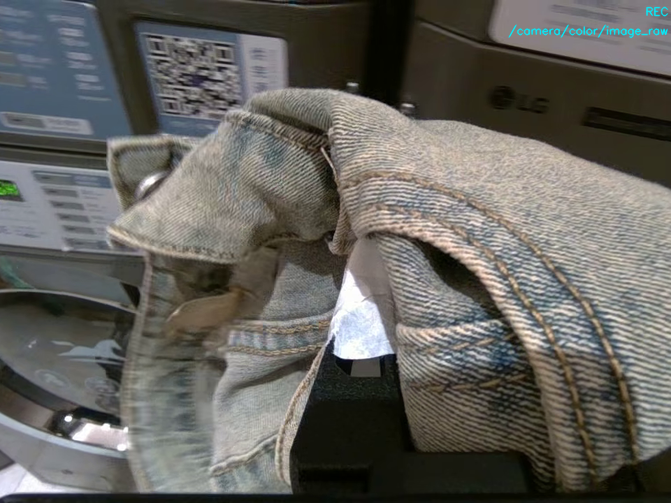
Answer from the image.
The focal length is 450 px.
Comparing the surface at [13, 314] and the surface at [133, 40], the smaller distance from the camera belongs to the surface at [133, 40].
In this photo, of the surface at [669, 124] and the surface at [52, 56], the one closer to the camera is the surface at [669, 124].
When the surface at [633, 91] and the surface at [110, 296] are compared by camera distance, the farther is the surface at [110, 296].
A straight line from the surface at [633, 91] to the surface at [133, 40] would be 329 mm long.
